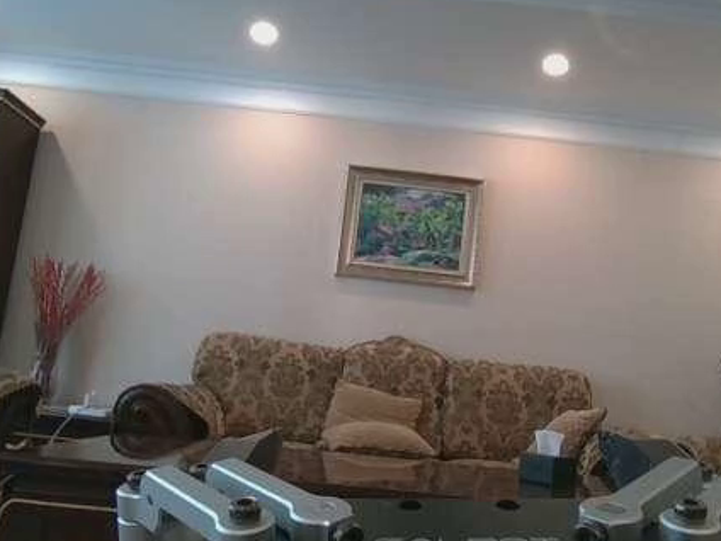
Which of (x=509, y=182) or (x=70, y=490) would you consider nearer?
(x=70, y=490)

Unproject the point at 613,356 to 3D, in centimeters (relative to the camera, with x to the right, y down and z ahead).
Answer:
(143.1, 48.8, 366.3)

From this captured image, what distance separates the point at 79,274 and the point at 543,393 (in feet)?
8.54

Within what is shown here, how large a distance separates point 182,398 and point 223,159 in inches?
64.28

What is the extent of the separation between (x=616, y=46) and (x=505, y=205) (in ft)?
3.42

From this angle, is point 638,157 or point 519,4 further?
point 638,157

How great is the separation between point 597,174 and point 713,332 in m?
1.14

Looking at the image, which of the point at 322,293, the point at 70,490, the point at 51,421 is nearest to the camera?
the point at 70,490

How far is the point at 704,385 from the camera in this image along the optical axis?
3609mm

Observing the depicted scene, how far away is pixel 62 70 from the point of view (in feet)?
13.43

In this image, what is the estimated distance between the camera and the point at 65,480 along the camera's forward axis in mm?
1539

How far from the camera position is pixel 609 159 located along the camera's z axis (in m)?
3.90

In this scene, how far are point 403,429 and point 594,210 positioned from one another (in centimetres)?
186.1

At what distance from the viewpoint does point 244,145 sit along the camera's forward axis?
3977mm

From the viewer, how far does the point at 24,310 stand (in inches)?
150.19

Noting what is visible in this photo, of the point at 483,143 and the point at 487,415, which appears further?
the point at 483,143

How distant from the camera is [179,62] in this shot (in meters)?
4.04

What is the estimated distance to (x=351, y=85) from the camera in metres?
3.98

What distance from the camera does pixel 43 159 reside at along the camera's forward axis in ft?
13.09

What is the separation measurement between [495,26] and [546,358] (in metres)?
1.78

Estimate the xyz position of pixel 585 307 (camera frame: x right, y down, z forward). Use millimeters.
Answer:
(1291, 211, 3725)

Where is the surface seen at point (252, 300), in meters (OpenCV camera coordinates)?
(-0.599, 0.170, 3.797)

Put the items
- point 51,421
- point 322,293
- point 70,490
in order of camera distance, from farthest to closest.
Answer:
1. point 322,293
2. point 51,421
3. point 70,490
